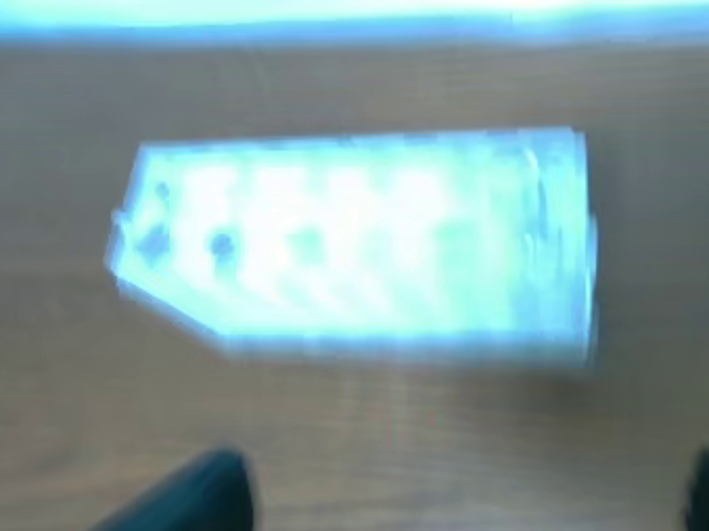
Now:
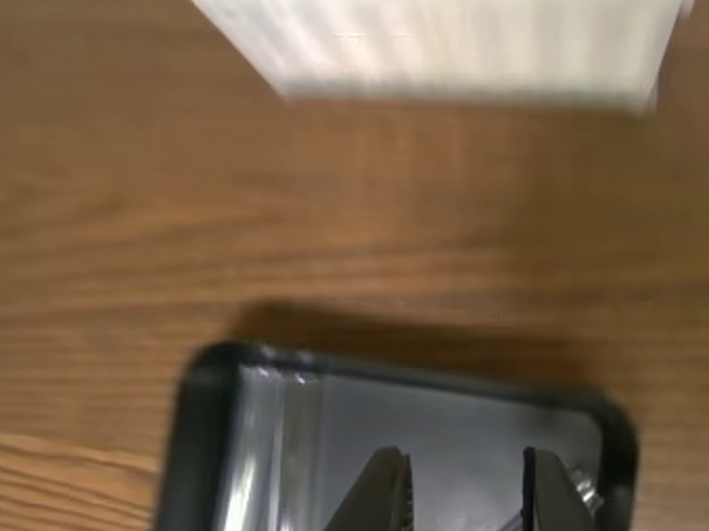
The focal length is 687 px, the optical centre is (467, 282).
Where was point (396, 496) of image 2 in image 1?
on the gripper
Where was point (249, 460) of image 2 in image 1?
out of view
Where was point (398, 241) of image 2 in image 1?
[336, 499]
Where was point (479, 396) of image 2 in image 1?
out of view
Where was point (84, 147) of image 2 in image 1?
[37, 398]
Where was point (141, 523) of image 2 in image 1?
out of view
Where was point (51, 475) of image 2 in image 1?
out of view
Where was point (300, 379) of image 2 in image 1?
out of view
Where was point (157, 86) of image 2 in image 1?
[114, 337]
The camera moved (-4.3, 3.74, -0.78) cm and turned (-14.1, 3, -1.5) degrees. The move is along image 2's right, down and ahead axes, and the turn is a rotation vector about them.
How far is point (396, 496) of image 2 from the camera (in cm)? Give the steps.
In image 1: it moves with the camera, so can't triangulate
Depth ≈ 8.2 cm
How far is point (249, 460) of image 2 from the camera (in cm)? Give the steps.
In image 1: out of view, so can't triangulate
Depth ≈ 30.2 cm
